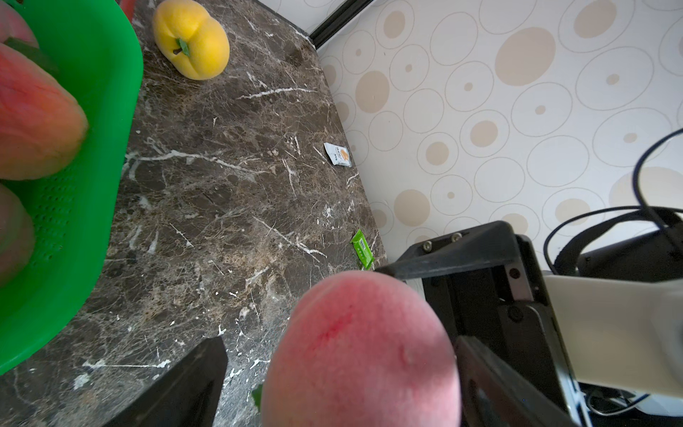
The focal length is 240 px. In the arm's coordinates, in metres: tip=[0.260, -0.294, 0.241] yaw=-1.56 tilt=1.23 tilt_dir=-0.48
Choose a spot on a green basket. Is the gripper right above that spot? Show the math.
Green basket: pixel (84, 33)
Spot straight below the gripper: (339, 348)
Offset right in the image: about -0.128 m
Offset up in the image: about 0.203 m
Image right, in the arm's axes = (cos(yaw), sin(yaw)) = (cos(-1.56), sin(-1.56)) = (0.011, -1.000)
Image up, in the arm's axes = (-sin(yaw), cos(yaw)) = (1.000, 0.011)
Move = offset right * image right + offset up * image up = -0.128 * (0.011, -1.000) + 0.203 * (1.000, 0.011) = (0.202, 0.130) m
New position = tip + move = (0.260, -0.294) + (0.202, 0.130) = (0.462, -0.164) m
Distance to move = sqrt(0.202^2 + 0.130^2) = 0.240 m
Lined up (within 0.02 m)? 0.240 >= 0.02, so no
